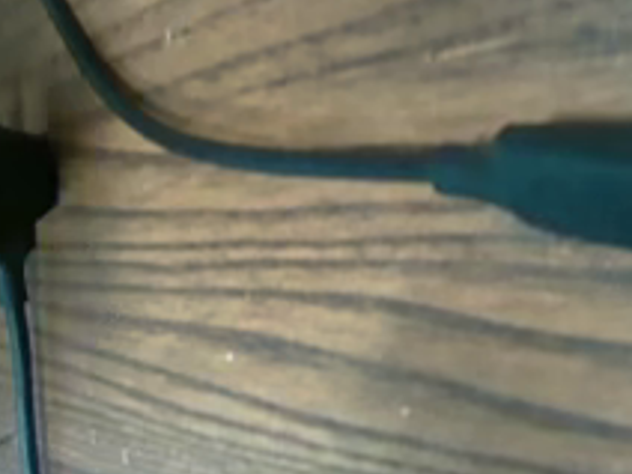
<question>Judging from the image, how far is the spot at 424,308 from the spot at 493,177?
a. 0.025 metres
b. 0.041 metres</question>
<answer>a</answer>
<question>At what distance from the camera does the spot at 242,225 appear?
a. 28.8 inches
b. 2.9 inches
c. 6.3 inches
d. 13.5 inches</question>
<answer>c</answer>
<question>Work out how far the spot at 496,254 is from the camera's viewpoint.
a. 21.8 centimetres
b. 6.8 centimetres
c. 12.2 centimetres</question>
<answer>c</answer>
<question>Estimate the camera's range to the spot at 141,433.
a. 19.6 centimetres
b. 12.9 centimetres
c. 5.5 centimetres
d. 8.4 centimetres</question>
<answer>a</answer>
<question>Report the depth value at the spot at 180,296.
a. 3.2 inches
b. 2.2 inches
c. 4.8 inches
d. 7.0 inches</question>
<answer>d</answer>
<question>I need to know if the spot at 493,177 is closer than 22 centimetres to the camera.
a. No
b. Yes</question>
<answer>b</answer>
